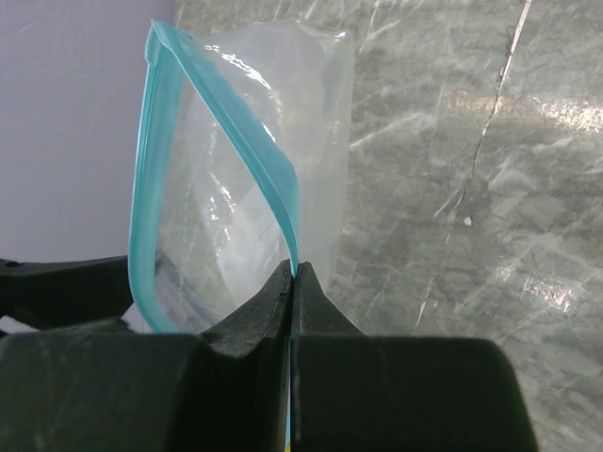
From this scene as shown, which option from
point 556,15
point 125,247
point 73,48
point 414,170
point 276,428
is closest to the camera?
point 276,428

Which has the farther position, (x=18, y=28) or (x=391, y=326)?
(x=18, y=28)

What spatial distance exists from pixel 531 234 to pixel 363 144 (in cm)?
13.6

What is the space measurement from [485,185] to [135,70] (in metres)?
0.55

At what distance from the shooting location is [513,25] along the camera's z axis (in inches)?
7.94

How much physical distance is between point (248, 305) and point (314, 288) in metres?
0.02

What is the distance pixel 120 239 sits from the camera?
645 millimetres

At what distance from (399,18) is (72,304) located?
0.28m

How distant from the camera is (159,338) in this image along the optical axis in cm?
3.4

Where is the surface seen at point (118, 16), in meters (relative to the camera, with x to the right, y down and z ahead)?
(-0.275, -0.299, 0.528)

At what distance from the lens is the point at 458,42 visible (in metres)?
0.23

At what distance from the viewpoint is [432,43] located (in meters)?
0.24

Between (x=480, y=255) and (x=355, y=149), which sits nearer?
(x=480, y=255)

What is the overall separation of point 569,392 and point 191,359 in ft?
0.76

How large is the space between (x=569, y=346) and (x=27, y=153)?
0.65 m

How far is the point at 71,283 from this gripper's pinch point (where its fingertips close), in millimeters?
133

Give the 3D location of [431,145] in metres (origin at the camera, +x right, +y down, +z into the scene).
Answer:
(0.081, -0.052, 0.245)

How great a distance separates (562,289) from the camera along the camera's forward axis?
19.4cm

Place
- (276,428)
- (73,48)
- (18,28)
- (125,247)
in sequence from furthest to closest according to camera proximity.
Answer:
(125,247), (73,48), (18,28), (276,428)

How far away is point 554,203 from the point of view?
0.19 meters

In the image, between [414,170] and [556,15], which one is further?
[414,170]

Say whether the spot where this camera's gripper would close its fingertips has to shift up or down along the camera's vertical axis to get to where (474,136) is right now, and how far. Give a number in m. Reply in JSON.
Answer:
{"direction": "up", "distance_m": 0.072}

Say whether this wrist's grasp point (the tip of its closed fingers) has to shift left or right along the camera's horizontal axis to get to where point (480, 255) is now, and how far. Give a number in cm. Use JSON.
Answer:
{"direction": "right", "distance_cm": 11.0}

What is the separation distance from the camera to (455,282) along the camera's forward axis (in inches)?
9.40

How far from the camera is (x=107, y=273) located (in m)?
0.20

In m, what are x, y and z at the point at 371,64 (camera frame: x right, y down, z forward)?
(0.047, -0.120, 0.277)

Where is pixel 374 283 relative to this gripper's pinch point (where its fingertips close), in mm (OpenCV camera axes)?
(57, 29, 142)
